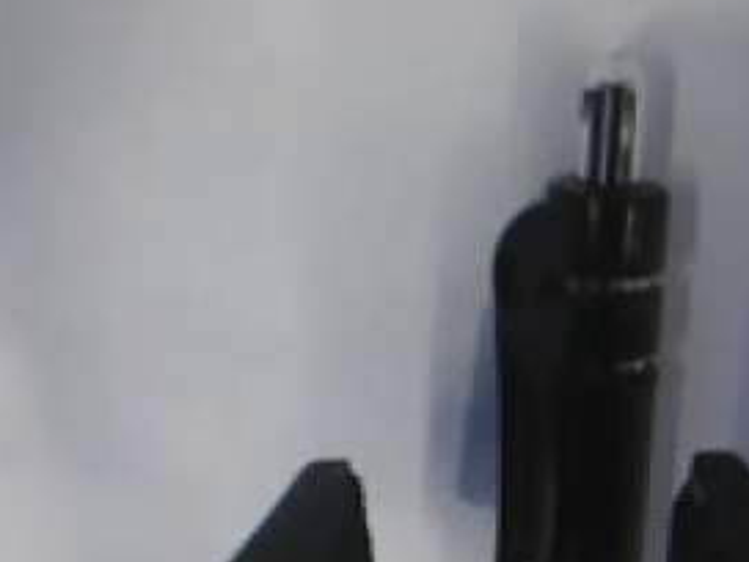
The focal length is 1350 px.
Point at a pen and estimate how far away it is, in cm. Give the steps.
Pixel: (582, 257)
Edges: (503, 499), (646, 507)
Span in the image = √((646 - 503)² + (507 - 499)²) = 143 px
True span ≈ 1.3 cm
Distance = focal length × true span / span in the image = 1350 × 1.3 / 143 = 12.3 cm
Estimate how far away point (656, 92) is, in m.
0.126
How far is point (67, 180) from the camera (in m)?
0.139
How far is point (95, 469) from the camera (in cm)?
14.6
